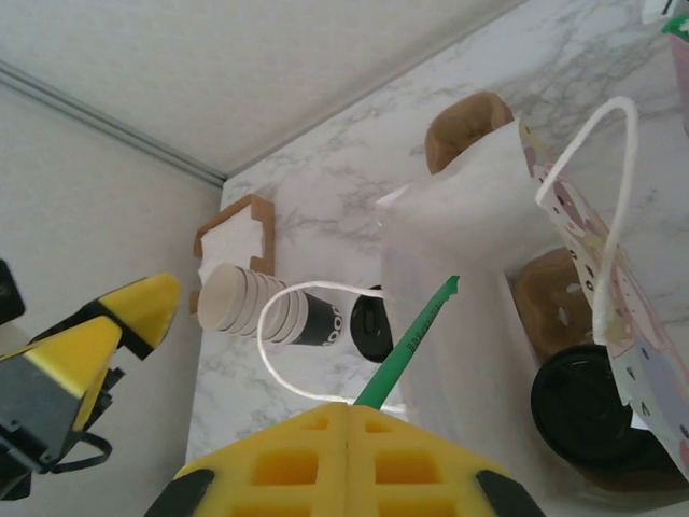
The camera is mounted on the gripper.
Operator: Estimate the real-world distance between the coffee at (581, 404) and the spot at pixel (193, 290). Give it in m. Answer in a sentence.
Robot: It's about 0.881 metres.
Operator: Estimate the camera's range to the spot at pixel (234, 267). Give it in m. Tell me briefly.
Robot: Around 0.527 metres.
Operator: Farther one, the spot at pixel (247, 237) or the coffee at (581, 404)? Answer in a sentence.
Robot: I'd go with the spot at pixel (247, 237).
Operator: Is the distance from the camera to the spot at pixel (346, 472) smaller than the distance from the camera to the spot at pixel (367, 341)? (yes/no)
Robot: yes
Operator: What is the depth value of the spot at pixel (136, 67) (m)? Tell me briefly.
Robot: Roughly 0.763 metres.
